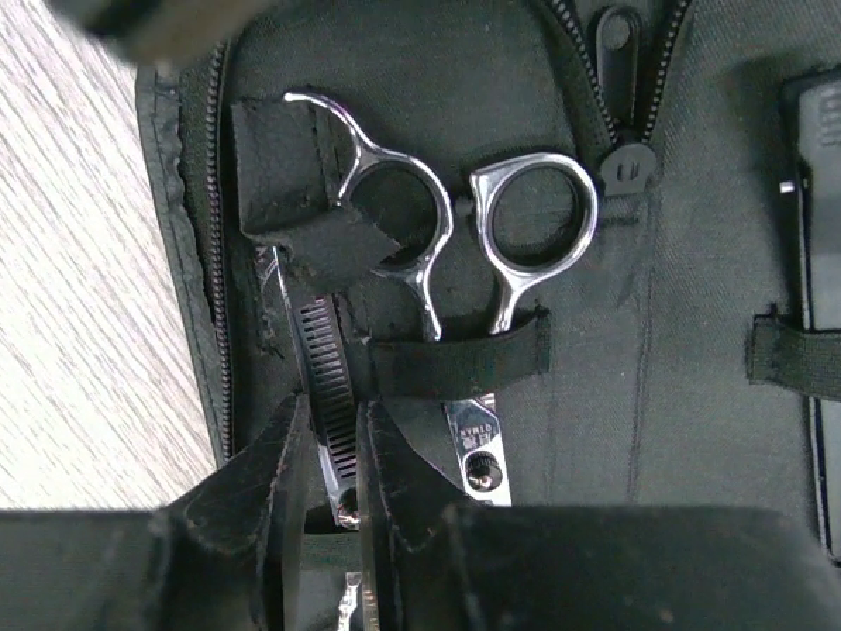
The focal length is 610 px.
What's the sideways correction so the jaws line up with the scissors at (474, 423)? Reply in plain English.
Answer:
It comes to 3.4 cm to the right.
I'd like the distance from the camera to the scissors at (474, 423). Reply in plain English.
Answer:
I'd estimate 14.7 cm.
